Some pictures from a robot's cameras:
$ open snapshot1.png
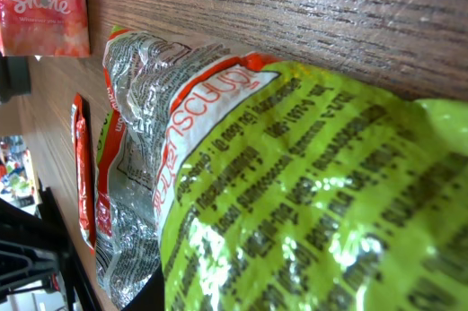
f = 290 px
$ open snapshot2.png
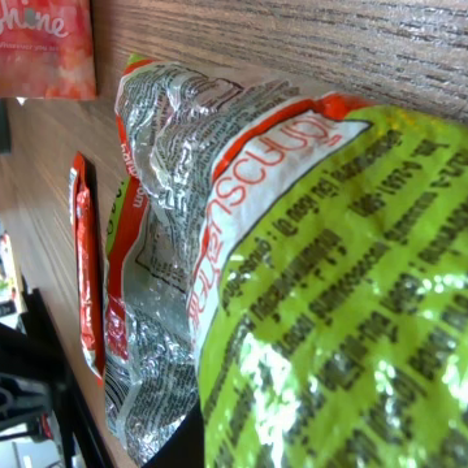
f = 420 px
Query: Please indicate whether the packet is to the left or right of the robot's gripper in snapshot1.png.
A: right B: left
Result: B
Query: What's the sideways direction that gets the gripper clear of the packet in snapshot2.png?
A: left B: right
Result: B
